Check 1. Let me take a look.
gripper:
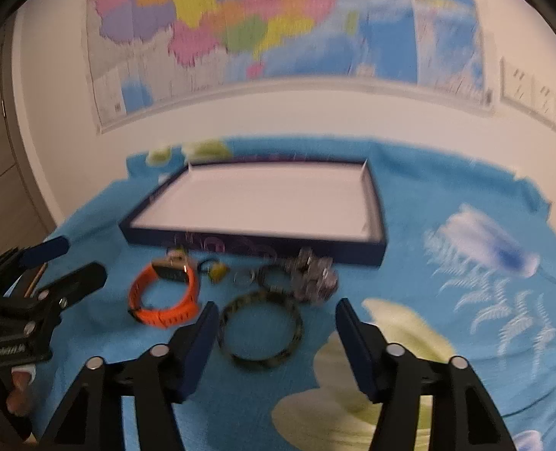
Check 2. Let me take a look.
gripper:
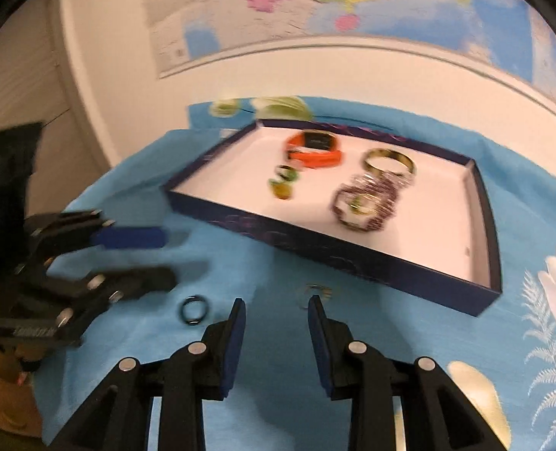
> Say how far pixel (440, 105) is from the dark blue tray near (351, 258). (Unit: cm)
28.2 cm.
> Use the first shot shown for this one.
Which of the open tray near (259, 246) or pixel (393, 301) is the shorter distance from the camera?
Pixel (393, 301).
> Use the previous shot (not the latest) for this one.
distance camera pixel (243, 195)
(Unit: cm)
31.7 cm.
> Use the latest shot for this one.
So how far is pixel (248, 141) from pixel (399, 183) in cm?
20.8 cm.
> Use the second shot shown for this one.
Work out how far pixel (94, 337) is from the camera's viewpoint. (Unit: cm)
13.3 cm.
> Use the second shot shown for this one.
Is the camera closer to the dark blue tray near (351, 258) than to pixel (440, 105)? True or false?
True.
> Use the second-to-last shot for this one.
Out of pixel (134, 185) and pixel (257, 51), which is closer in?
Pixel (257, 51).
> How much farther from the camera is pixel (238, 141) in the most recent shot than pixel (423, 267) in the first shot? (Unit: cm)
11.5 cm.
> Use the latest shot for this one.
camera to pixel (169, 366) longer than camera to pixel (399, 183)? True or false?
False.
